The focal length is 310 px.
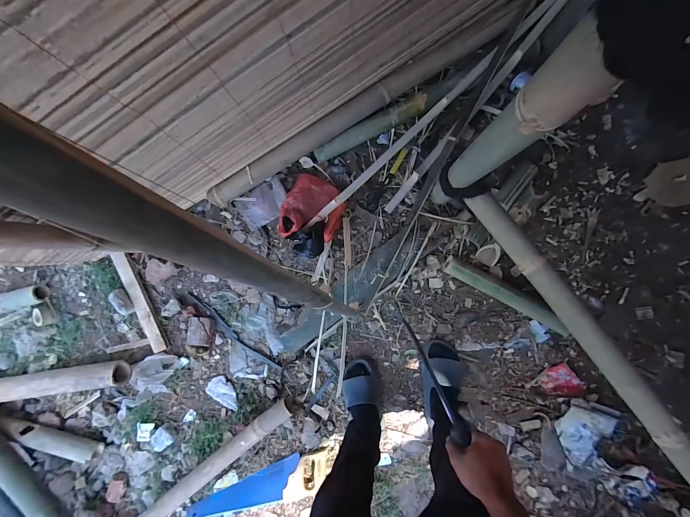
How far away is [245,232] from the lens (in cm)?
115.4

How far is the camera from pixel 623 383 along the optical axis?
0.71 m

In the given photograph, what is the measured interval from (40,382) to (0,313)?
316mm

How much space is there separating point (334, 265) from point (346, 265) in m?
0.07

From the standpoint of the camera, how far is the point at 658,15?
20.7 centimetres

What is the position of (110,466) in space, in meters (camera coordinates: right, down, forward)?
(-0.898, 0.798, 1.185)

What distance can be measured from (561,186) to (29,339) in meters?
2.01

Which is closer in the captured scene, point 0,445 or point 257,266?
point 257,266

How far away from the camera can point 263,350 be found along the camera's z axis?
1115mm

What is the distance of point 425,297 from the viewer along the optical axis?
1.07 meters

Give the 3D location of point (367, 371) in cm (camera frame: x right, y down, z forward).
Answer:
(7.8, 39.5, 108.5)

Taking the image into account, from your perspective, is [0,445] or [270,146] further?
[0,445]

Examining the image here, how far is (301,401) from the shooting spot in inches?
43.61

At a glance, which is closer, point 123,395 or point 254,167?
point 254,167

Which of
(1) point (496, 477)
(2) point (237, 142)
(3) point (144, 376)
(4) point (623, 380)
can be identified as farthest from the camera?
(3) point (144, 376)

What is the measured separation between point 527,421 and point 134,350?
4.725 feet

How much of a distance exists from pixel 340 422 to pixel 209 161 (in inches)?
38.21

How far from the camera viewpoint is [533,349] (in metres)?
1.03

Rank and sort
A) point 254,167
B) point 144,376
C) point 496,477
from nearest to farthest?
point 496,477 < point 254,167 < point 144,376

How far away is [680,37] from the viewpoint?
7.83 inches

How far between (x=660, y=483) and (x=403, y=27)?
1590mm

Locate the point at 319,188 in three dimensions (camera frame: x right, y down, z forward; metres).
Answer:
(-0.086, -0.237, 1.054)

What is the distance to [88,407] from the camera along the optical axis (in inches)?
47.26
